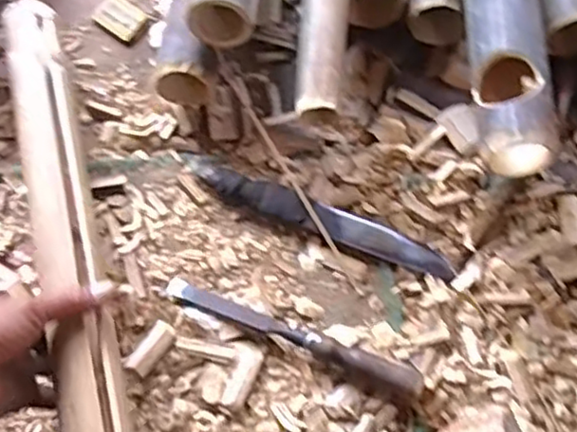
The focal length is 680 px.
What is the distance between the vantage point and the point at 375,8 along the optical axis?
2.361ft

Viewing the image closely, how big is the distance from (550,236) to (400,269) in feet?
0.532

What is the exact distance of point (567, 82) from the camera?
0.741 meters

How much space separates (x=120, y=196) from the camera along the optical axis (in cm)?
66.7

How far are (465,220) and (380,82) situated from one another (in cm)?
18.0

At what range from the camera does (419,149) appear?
0.720 meters

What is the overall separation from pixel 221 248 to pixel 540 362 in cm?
31.9

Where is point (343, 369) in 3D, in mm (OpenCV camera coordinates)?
(49, 140, 615)

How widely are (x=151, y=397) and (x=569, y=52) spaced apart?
56.4 cm

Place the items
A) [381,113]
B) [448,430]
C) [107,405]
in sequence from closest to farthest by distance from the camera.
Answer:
[107,405] < [448,430] < [381,113]

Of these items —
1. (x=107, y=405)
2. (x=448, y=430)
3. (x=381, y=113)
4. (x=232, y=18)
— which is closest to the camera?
(x=107, y=405)

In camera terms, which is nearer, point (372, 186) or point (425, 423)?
point (425, 423)

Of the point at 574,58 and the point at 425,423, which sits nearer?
the point at 425,423

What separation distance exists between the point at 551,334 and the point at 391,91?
0.983 feet

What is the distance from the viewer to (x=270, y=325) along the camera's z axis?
2.045 ft

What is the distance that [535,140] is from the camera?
57.0 cm

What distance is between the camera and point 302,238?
672 millimetres

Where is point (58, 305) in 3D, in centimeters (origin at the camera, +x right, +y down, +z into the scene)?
(-17.1, 6.7, 50.2)

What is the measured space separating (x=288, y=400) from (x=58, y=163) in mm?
294

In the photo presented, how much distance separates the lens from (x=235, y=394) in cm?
60.0

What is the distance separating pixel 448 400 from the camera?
614mm

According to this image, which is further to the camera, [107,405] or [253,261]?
[253,261]

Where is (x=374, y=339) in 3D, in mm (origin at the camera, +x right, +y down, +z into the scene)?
(81, 117, 638)
